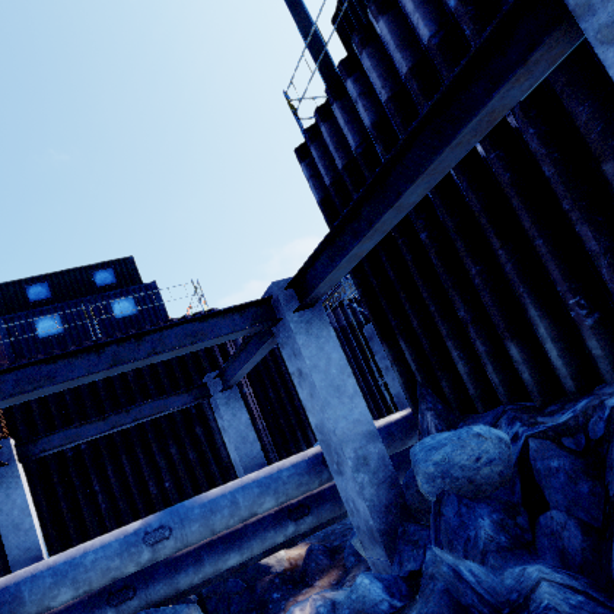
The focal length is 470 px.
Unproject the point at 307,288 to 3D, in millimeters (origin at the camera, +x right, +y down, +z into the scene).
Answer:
(-36, -218, 6459)

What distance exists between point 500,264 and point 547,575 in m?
4.02

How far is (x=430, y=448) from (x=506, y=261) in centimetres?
265

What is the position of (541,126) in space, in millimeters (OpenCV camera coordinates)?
(2539, -1938, 5786)

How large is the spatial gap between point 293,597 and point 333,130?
8.32 m

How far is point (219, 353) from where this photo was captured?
53.2 feet

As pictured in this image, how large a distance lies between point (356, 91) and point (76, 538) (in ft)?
43.2

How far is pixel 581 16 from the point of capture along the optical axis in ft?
9.34

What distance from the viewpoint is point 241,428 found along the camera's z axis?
35.0 feet

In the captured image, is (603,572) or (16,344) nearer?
(603,572)

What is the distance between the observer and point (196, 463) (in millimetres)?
14317

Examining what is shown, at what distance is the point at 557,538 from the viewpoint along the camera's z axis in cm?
414

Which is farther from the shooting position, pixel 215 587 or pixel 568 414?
pixel 215 587

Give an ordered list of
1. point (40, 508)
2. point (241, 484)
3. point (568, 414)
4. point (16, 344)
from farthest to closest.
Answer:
point (16, 344) > point (40, 508) > point (241, 484) > point (568, 414)

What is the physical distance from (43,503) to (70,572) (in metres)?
7.87

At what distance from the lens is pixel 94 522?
41.1ft

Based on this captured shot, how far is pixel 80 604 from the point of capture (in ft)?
20.5

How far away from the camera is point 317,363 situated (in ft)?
21.2

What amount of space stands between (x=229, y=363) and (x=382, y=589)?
19.8ft

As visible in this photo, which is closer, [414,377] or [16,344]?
[414,377]

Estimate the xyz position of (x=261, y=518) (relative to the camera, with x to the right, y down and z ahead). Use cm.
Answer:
(-81, 376, 782)

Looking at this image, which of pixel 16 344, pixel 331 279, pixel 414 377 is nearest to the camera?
pixel 331 279

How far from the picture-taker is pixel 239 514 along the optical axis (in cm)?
712
